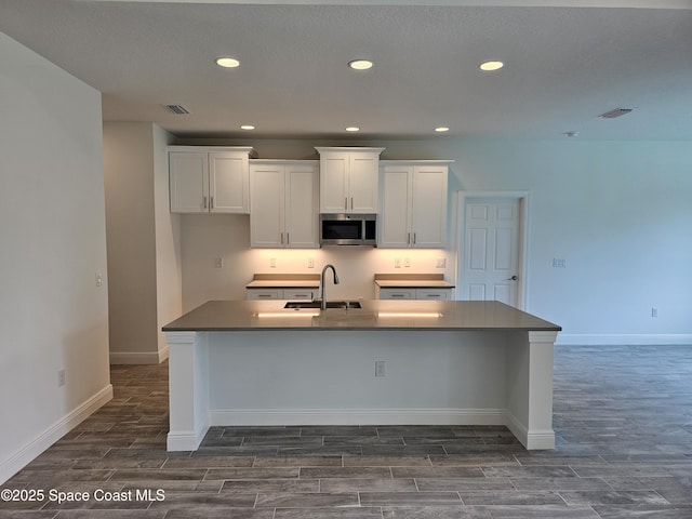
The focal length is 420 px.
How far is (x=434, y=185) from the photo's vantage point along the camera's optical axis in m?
5.23

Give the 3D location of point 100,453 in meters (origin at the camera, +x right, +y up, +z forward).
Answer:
(-1.64, -1.30, 2.80)

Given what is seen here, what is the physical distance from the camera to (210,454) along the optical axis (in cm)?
277

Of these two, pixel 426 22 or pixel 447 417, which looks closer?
pixel 426 22

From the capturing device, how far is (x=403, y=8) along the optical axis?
217cm

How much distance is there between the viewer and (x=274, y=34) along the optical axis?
244 cm

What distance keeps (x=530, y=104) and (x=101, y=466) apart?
4372 millimetres

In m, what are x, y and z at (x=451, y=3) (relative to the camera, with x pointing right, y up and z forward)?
(0.53, 1.29, 2.12)

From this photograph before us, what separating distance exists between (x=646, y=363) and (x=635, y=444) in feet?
7.64

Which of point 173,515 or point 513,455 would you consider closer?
point 173,515

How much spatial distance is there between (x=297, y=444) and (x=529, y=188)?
4.39 m

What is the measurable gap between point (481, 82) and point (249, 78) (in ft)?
5.84

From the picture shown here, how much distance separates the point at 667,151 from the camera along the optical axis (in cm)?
550

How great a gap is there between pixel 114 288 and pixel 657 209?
22.4ft

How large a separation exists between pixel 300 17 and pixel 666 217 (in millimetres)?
5638

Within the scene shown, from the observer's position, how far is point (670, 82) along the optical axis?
3.23 metres

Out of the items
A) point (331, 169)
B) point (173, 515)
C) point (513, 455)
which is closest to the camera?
point (173, 515)

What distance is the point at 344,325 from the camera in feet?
9.03

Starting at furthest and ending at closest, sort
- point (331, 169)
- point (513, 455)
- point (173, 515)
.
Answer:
point (331, 169), point (513, 455), point (173, 515)

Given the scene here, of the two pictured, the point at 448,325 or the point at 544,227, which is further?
the point at 544,227

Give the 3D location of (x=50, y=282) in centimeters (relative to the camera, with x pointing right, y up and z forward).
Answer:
(-207, -16, 294)

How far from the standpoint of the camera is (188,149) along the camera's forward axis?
16.4 ft

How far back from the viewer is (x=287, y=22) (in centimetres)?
230
